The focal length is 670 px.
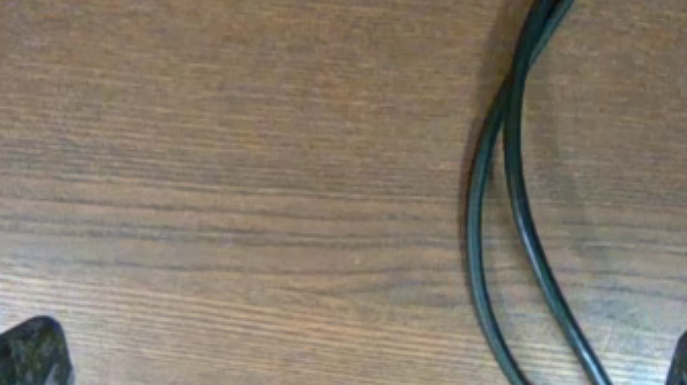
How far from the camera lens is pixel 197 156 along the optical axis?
0.229 metres

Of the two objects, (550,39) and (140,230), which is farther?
(140,230)

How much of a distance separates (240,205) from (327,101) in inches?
1.83

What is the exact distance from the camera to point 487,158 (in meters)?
0.219

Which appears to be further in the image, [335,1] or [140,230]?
[140,230]

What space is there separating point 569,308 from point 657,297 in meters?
0.031

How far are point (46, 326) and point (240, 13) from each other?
14.8 cm

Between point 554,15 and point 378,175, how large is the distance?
0.256ft

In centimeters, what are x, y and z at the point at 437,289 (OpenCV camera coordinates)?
(3.3, 3.3, 23.2)

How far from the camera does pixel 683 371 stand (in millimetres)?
93

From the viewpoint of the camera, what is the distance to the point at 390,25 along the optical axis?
21.5cm

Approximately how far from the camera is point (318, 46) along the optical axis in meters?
0.218

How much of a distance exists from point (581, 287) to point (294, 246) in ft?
0.326

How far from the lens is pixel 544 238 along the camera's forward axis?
226 mm

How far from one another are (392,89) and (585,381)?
0.123 m

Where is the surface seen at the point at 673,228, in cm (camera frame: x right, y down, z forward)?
(11.3, 1.2, 22.2)

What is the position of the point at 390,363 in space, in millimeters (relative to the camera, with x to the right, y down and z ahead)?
(17, 59, 238)

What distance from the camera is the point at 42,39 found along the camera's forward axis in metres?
0.225

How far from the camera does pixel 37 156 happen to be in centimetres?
23.3

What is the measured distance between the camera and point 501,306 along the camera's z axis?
23.1 cm
